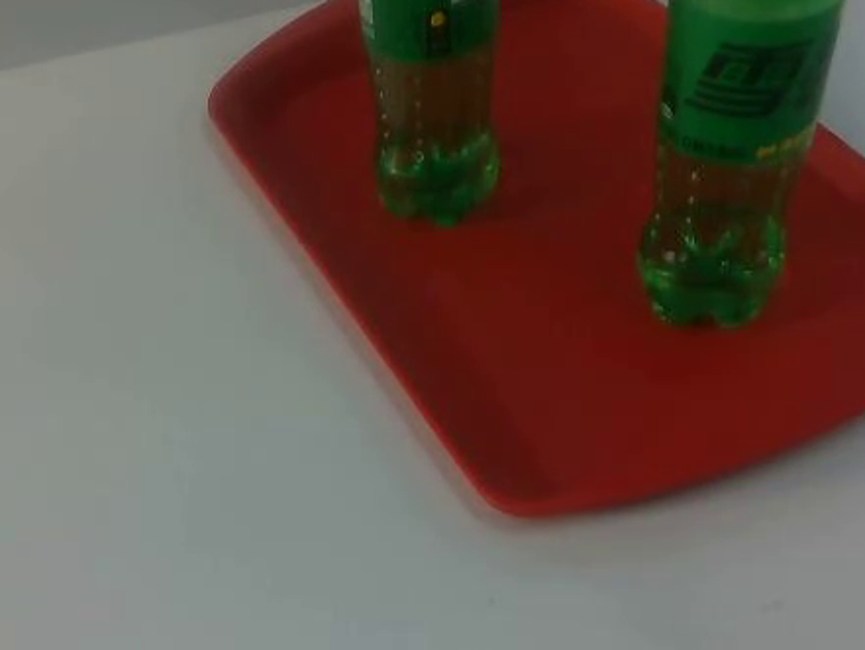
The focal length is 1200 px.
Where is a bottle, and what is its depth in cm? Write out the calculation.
Position in the image: (754, 24)
Endpoints: (659, 129), (807, 147)
Size in pixels = √((807 - 659)² + (147 - 129)²) = 149 px
True size ≈ 5.5 cm
Depth = focal length · true size / size in pixels = 1200 · 5.5 / 149 = 44.3 cm
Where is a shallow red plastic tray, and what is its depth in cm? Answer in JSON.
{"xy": [510, 319], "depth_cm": 54.7}
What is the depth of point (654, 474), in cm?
47.3
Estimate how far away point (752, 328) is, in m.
0.53
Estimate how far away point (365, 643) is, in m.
0.45
